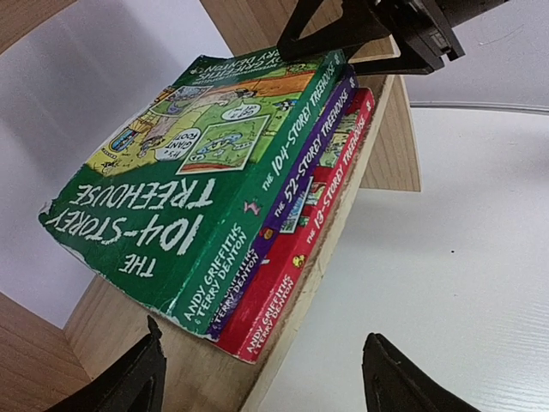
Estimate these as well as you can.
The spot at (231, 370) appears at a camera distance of 12 cm.
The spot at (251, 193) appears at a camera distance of 12 cm.
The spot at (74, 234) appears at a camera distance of 13 cm.
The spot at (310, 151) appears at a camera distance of 15 cm.
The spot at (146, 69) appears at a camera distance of 42 cm.
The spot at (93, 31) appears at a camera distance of 34 cm.
